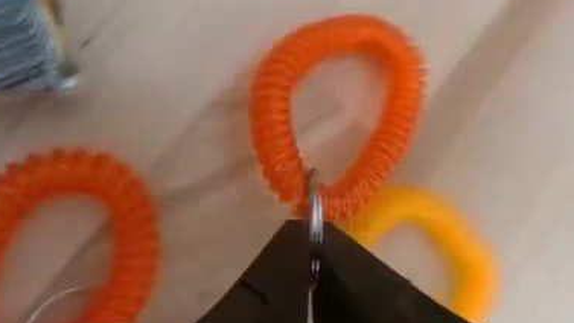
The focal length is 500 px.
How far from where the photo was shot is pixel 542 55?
155 mm

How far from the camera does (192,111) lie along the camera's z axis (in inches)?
4.69

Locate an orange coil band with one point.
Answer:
[337, 115]

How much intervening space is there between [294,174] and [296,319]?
2.29 inches

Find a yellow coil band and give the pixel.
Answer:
(448, 252)

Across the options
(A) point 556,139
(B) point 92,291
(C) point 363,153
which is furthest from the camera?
(A) point 556,139

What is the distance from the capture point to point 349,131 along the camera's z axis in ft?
0.44

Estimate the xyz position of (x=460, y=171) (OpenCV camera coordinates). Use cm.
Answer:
(5.1, 0.3, 14.7)

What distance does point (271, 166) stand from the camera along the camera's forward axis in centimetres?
11.9

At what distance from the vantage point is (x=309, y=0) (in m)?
0.13

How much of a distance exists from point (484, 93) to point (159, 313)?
0.11 metres

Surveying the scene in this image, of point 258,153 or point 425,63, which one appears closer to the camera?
point 258,153

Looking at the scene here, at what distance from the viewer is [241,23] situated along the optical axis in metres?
0.12

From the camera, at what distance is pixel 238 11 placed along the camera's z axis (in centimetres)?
12.1

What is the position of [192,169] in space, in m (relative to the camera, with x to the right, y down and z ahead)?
(-0.023, 0.002, 0.120)

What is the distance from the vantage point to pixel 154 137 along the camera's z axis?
116 millimetres

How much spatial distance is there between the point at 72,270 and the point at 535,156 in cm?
13.7

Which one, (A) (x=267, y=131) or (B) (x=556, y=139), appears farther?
(B) (x=556, y=139)
